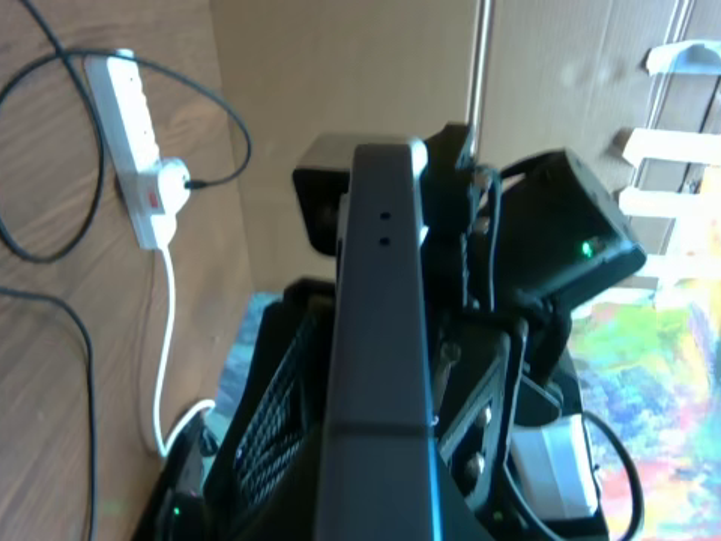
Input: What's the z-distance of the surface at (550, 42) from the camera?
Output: 78.6 cm
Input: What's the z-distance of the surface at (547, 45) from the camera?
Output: 78.9 cm
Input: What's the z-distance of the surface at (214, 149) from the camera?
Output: 78.8 cm
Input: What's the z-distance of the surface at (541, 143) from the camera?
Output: 87.5 cm
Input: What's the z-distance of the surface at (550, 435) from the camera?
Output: 33.4 cm
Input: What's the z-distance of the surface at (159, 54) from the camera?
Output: 59.4 cm
